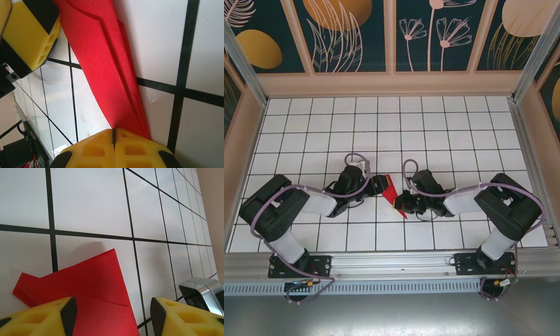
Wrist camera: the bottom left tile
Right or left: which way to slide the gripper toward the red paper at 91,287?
left
